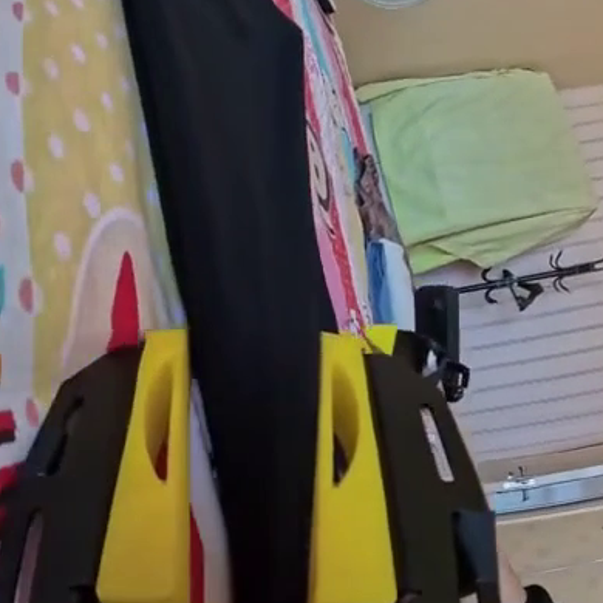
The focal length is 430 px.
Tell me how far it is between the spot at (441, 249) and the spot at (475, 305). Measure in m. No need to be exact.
0.43 m.
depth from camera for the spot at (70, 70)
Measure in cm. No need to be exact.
12 cm.
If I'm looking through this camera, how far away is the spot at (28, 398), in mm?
88 mm.
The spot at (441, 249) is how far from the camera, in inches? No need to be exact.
84 in.
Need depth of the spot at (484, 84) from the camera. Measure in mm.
2062 mm.
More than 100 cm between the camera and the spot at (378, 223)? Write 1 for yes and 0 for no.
0
